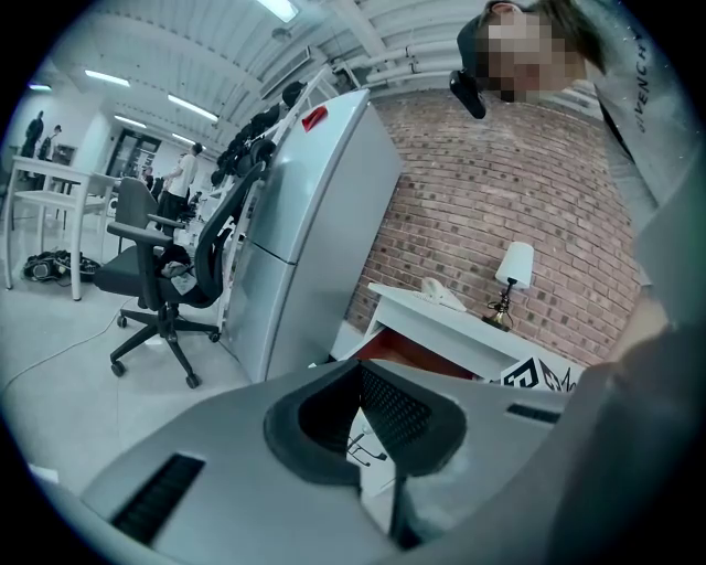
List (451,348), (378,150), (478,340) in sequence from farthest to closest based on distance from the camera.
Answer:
1. (378,150)
2. (451,348)
3. (478,340)

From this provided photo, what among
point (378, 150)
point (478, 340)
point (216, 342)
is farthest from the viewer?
point (216, 342)

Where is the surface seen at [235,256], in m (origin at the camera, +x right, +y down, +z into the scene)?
(-0.766, -0.148, 0.926)

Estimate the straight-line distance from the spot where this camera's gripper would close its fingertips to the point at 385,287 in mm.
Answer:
343

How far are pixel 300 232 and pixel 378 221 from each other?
0.545 meters

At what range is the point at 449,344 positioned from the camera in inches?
12.74

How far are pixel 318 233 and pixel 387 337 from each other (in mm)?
466

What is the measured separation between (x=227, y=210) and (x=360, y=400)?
28.90 inches

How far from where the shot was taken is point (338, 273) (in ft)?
2.758

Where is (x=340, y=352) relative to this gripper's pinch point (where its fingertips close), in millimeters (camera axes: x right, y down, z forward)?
(-112, 460, 999)

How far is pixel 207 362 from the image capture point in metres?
0.667

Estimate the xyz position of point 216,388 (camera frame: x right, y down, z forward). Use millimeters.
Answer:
(-664, 526, 572)

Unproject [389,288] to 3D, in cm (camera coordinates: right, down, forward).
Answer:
(10.2, 2.6, 48.1)

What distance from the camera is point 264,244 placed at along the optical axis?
26.99 inches

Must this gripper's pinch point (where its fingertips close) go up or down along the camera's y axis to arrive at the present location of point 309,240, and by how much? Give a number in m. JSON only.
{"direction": "up", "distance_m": 0.207}

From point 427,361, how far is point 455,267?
56.7 cm

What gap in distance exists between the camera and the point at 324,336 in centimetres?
97.3

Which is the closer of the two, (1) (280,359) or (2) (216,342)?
(1) (280,359)

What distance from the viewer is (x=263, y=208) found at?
0.748m

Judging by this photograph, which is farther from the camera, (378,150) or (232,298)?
(232,298)

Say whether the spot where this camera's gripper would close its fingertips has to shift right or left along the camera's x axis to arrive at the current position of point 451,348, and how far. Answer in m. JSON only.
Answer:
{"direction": "right", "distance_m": 0.204}

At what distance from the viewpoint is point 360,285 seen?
109.6 cm

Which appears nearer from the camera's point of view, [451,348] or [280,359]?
[451,348]

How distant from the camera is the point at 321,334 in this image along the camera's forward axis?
0.937 meters

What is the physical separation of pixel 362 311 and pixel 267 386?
1.015m

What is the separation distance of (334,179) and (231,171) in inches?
56.67

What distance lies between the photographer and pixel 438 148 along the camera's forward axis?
88.3cm
